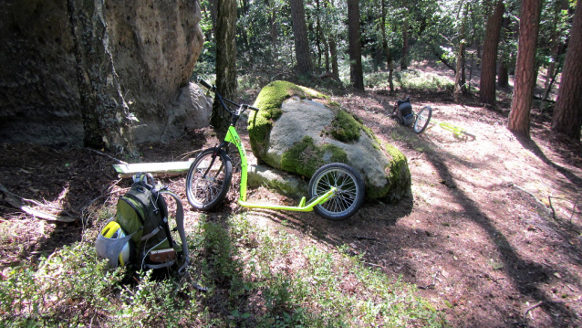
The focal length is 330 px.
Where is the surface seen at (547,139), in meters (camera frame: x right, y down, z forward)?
(7.60, -0.73, 9.67)

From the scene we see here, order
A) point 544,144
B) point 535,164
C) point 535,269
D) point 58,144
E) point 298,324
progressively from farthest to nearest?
point 544,144 > point 535,164 > point 58,144 > point 535,269 > point 298,324

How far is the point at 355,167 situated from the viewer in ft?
14.8

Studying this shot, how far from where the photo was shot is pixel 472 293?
141 inches

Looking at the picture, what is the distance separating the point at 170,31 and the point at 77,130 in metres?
2.79

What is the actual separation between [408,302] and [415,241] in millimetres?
1346

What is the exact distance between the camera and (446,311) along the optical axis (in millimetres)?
3260

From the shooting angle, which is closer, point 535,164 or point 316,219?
point 316,219

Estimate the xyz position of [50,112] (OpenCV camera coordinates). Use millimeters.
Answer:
(-3722, -791, 5062)

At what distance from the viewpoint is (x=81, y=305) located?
2398 millimetres

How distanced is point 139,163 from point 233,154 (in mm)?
1612

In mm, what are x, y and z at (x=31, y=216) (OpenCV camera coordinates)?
(-2735, 548, 3445)

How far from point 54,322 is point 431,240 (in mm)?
4046

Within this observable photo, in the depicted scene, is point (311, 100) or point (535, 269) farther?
point (311, 100)

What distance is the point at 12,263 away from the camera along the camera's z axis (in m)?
2.83

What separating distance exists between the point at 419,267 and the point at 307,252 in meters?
1.44

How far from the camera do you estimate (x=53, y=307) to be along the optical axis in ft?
7.62

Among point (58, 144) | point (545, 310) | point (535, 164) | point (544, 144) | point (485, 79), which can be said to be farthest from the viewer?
point (485, 79)

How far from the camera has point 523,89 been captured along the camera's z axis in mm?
8969

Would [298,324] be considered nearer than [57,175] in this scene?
Yes

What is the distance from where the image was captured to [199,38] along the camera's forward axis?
7.36m

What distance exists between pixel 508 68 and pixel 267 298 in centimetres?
1773

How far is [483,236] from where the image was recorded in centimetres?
467
